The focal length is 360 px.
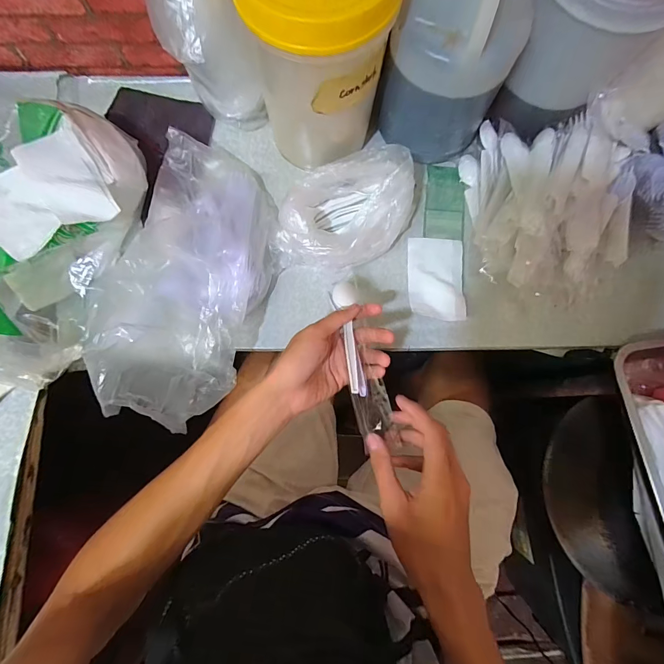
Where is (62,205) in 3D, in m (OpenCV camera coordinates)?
(-0.326, -0.153, 0.433)

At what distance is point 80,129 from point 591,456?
3.242 feet

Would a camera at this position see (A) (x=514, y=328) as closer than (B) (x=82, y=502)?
Yes

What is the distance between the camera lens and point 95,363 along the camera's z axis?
0.344 meters

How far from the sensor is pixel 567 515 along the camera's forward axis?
2.382 feet

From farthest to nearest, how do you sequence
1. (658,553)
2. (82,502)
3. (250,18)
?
(82,502)
(658,553)
(250,18)

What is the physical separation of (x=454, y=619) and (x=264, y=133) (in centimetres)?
63.0

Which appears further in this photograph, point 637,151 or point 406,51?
point 637,151

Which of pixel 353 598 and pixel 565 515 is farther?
pixel 565 515

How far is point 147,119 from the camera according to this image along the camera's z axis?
534mm

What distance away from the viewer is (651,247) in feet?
1.727

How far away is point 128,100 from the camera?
53.9cm

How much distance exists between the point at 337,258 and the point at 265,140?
241 mm

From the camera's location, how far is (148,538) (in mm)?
317

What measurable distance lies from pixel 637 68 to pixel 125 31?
672 millimetres

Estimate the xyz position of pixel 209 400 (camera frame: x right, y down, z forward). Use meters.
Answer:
(-0.158, 0.088, 0.461)

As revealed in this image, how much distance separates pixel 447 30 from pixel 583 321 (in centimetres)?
40.0

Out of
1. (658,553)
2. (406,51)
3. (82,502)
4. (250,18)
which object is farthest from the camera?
(82,502)

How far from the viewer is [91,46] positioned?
0.520 meters

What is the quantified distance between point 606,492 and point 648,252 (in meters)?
0.447

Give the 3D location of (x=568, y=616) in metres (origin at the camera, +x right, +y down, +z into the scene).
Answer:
(0.473, 0.568, 0.715)

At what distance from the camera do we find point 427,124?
477 mm

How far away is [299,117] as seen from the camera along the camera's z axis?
0.451 meters
